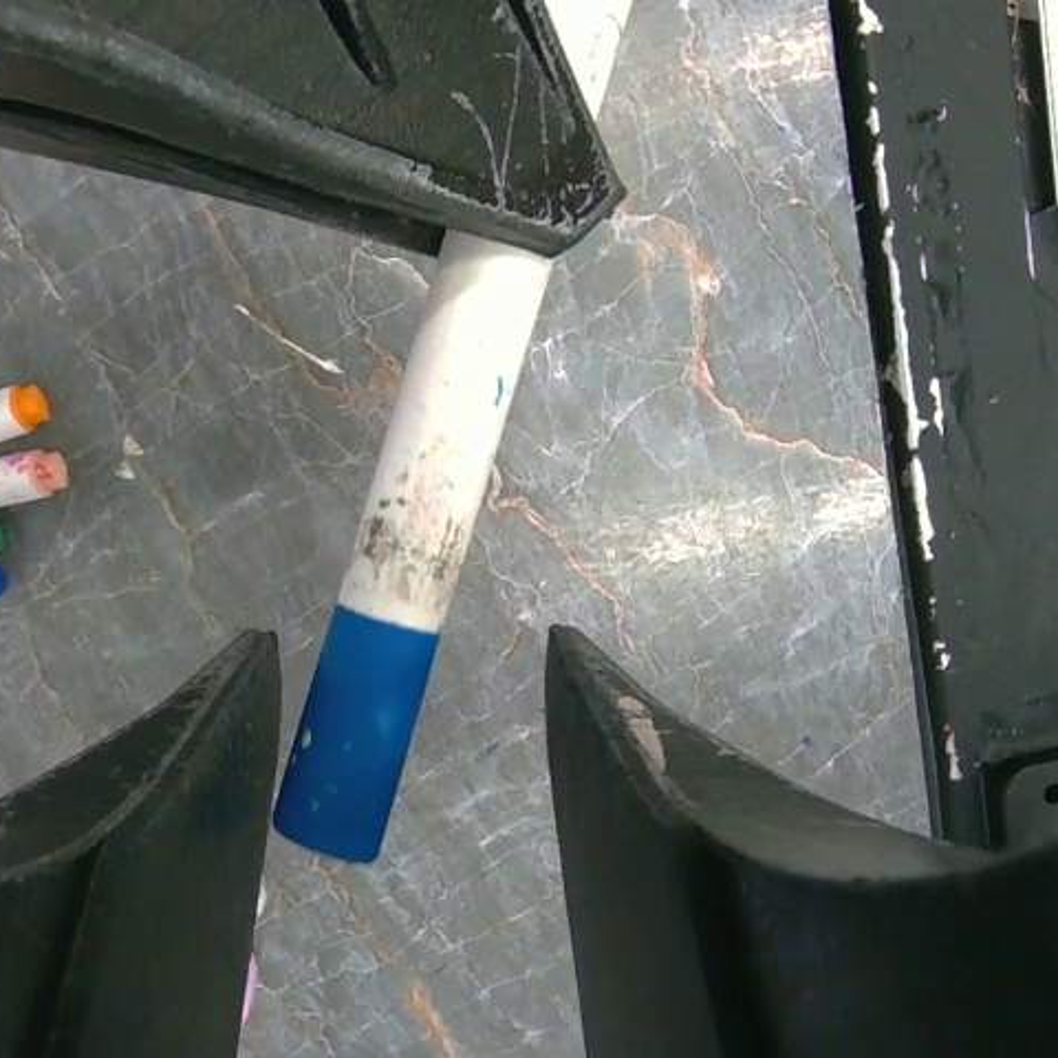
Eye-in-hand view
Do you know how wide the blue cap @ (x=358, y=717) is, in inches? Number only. 0.6
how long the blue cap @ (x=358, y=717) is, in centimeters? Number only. 3.0
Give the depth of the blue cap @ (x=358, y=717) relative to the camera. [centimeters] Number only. 12.1
